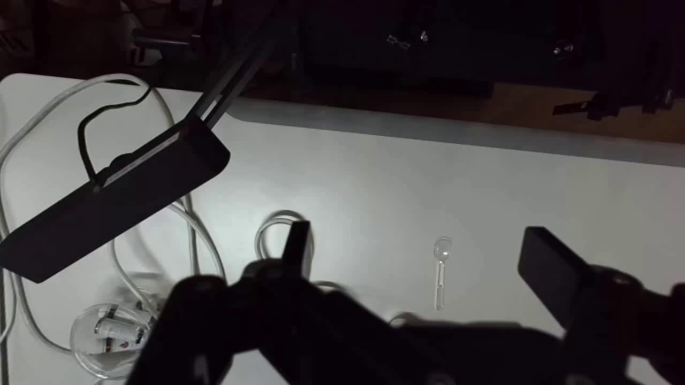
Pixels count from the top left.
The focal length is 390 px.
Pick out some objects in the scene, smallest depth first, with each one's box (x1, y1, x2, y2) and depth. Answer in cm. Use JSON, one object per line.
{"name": "black desk lamp", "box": [0, 0, 298, 283], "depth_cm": 23.5}
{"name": "white cable", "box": [108, 204, 227, 319], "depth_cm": 58.9}
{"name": "white cable", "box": [180, 193, 201, 275], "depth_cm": 58.9}
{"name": "white cable", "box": [254, 210, 314, 260], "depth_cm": 59.9}
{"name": "clear plastic spoon", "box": [433, 237, 452, 310], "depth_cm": 61.5}

